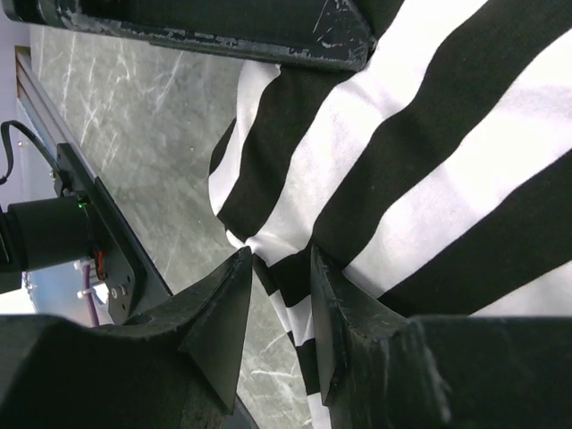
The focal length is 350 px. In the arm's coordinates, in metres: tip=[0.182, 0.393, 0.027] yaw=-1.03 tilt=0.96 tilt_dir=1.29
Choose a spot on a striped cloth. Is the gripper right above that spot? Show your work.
Striped cloth: pixel (422, 165)
Going straight down, the gripper lands at: (286, 254)
Gap right in the image ~ 0.054 m
Gap up in the image ~ 0.042 m
Image right, in the arm's axes = (cos(yaw), sin(yaw)) = (cos(-1.03), sin(-1.03)) = (0.515, -0.857)
Image up, in the arm's axes = (-sin(yaw), cos(yaw)) = (0.857, 0.515)
Move = gap right * image right + gap up * image up = 0.054 * (0.515, -0.857) + 0.042 * (0.857, 0.515) = (0.064, -0.025) m
Goal = tip + move = (0.182, 0.393) + (0.064, -0.025) = (0.246, 0.368) m
Distance to move = sqrt(0.064**2 + (-0.025)**2) = 0.069 m
Lined up (within 0.02 m)? 0.069 >= 0.02, so no
